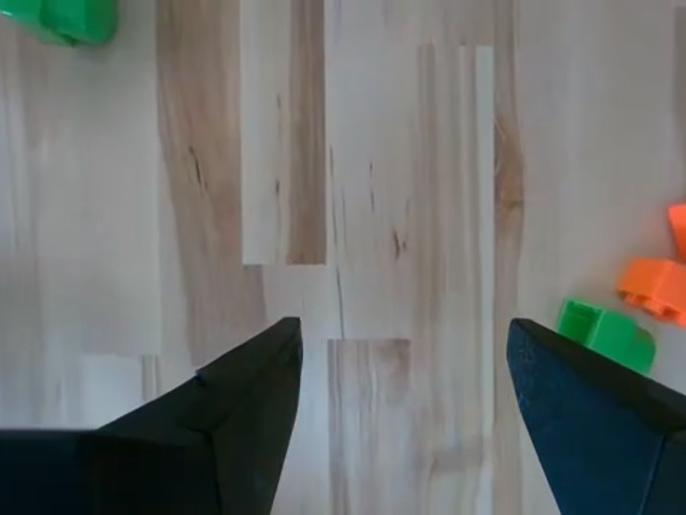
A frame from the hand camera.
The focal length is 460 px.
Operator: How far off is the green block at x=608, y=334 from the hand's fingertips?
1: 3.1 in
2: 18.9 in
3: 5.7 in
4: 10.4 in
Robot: 3: 5.7 in
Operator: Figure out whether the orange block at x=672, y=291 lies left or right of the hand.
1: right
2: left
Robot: 1: right
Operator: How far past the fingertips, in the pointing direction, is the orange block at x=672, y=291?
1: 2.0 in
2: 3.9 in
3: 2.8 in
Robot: 2: 3.9 in
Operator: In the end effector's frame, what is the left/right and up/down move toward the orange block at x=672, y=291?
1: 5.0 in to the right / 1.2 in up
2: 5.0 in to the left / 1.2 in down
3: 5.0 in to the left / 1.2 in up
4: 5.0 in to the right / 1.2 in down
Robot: 4: 5.0 in to the right / 1.2 in down
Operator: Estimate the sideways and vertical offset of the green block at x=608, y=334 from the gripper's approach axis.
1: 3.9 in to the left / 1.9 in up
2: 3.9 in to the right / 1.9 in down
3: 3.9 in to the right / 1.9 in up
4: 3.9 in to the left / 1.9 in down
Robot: 2: 3.9 in to the right / 1.9 in down
